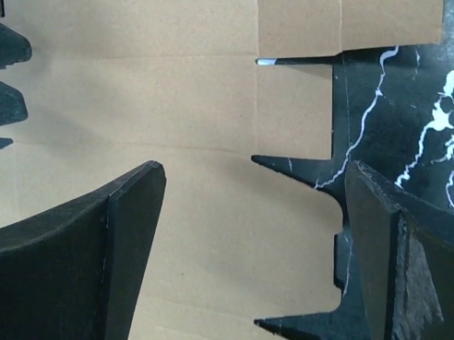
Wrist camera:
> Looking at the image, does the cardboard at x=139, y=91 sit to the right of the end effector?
no
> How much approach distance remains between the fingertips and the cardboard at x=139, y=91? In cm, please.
7.7
